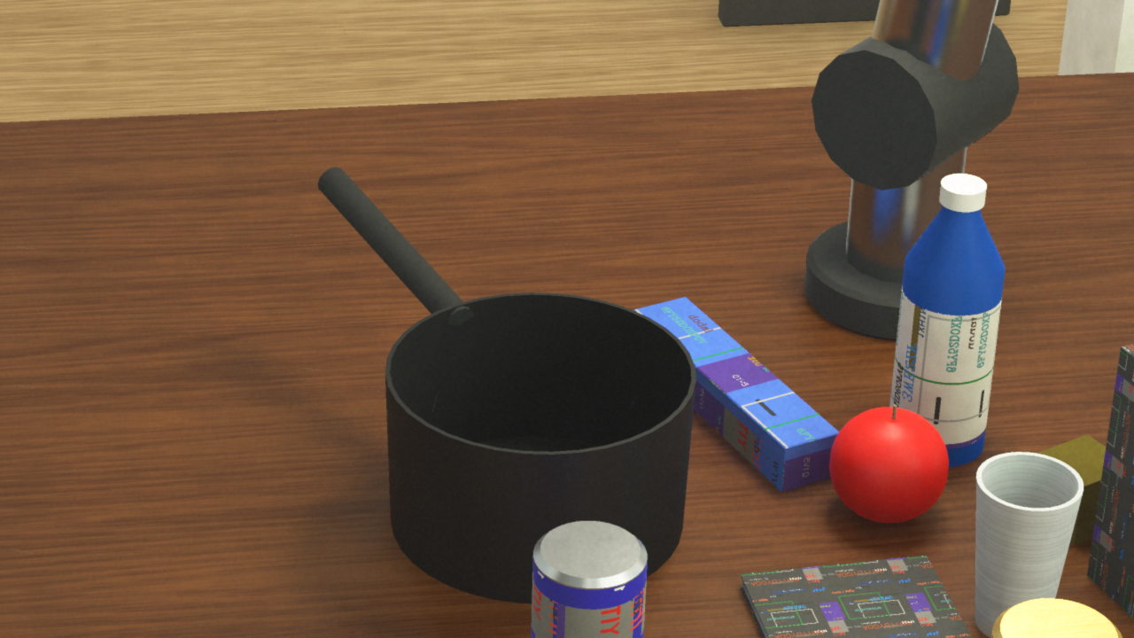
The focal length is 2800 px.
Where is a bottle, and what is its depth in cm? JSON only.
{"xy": [951, 321], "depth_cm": 186.5}
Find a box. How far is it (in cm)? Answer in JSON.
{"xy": [749, 400], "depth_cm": 192.3}
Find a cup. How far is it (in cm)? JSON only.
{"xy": [1021, 530], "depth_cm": 169.8}
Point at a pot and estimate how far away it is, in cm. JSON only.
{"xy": [524, 402], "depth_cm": 192.2}
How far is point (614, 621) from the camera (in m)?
1.604
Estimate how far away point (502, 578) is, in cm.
176.5
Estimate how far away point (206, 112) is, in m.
3.804
